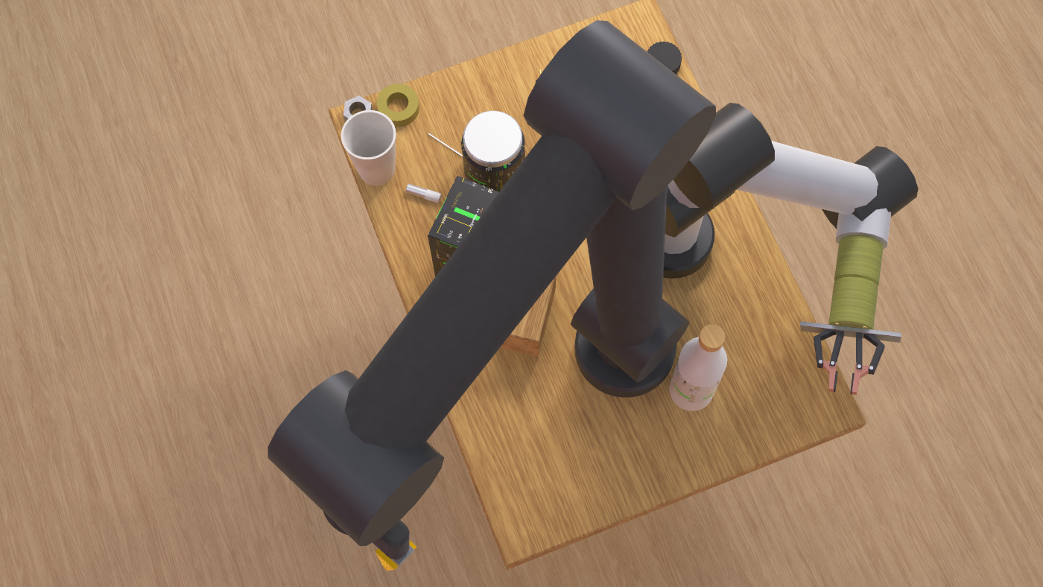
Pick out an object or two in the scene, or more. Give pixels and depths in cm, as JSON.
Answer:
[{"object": "bottle", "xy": [699, 369], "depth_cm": 169.5}, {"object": "battery", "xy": [423, 193], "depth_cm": 194.0}]

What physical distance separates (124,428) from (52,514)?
0.629 feet

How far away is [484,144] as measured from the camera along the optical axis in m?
1.863

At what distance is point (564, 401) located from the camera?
1847 millimetres

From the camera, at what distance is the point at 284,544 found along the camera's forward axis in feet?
7.838

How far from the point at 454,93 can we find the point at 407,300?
330 mm

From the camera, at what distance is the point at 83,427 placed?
246.5 cm

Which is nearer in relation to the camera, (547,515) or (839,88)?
(547,515)

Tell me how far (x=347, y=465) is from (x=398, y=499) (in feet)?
0.184

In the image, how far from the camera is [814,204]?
5.645 ft

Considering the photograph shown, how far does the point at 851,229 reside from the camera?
5.812 feet

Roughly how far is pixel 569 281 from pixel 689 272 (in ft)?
0.548

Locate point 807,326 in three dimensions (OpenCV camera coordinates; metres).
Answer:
(0.370, 0.043, 1.760)

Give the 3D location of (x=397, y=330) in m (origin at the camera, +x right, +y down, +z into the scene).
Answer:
(-0.104, 0.031, 1.148)

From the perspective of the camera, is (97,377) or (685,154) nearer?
(685,154)

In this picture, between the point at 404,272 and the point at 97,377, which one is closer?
the point at 404,272

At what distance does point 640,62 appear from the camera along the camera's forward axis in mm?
1058

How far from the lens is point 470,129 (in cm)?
187.1
